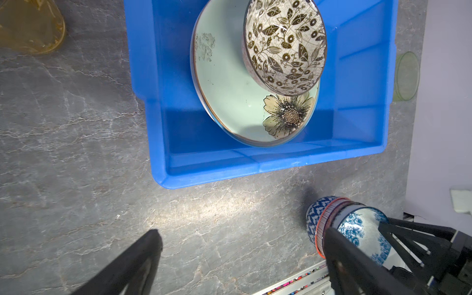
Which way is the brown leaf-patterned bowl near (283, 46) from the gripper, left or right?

right

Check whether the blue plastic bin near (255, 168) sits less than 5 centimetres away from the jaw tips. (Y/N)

N.

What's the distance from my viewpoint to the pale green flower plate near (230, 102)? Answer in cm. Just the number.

22.6

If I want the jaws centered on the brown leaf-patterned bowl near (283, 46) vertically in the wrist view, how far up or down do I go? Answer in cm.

up: 9.9

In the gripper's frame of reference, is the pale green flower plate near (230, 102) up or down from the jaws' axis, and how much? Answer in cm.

up: 3.5

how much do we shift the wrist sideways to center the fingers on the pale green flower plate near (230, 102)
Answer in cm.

left: 0.9

